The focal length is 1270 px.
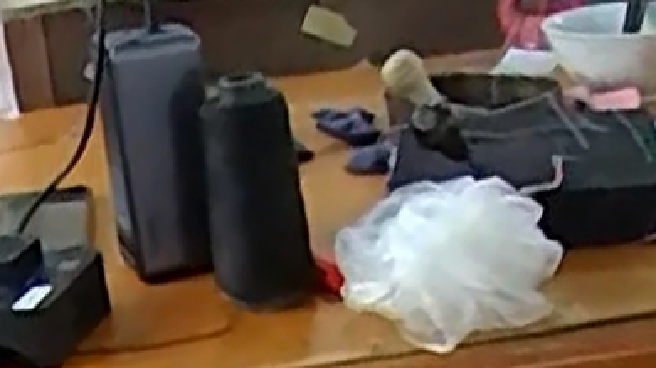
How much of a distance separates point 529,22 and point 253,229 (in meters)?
0.618

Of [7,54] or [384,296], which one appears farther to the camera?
[7,54]

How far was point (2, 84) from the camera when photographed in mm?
1166

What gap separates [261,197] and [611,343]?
18.4 cm

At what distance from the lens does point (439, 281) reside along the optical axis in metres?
0.572

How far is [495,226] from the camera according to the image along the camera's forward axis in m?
0.599

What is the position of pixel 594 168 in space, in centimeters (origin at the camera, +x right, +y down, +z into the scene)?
(13.9, -0.8, 67.5)

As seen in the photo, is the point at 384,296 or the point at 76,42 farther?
the point at 76,42

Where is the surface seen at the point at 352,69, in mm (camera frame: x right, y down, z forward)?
(23, -110, 1226)

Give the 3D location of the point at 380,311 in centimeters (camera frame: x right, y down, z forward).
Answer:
(2.4, 5.9, 59.0)

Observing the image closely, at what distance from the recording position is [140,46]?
2.307 feet

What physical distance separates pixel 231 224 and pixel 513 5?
63.0cm

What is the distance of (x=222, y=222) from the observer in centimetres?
63.9

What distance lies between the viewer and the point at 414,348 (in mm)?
579

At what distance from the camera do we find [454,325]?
1.865 ft

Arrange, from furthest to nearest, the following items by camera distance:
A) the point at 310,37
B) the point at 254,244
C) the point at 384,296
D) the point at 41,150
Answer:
the point at 310,37
the point at 41,150
the point at 254,244
the point at 384,296

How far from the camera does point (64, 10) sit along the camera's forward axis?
119.6 centimetres

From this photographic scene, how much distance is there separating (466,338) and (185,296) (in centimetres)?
16.3

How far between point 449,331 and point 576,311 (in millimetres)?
66

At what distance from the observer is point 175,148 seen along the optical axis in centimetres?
68.9

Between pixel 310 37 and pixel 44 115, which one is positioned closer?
pixel 44 115

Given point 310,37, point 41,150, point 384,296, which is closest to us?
point 384,296

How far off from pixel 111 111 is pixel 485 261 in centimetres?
22.7
